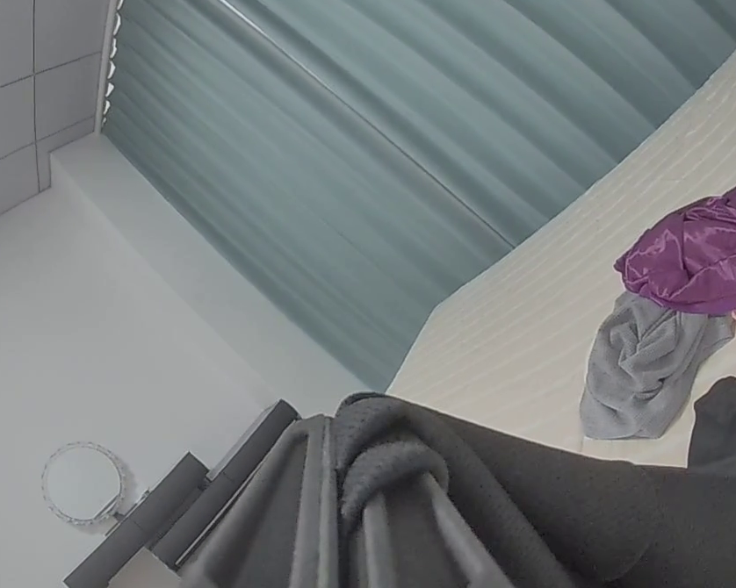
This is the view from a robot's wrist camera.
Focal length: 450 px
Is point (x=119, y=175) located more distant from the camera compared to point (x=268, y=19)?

yes

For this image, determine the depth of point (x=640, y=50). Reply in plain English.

The scene depth at point (x=640, y=50) is 1.24 m.

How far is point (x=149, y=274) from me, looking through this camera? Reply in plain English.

The z-distance from the camera to point (x=149, y=274) is 2.86 m.

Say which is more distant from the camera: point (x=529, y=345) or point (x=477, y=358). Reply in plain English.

Of the two, point (x=529, y=345) and point (x=477, y=358), the farther is point (x=477, y=358).

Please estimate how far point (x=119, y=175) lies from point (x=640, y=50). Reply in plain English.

The Euclidean distance from point (x=119, y=175) to point (x=640, y=50) measures 3.22 m.

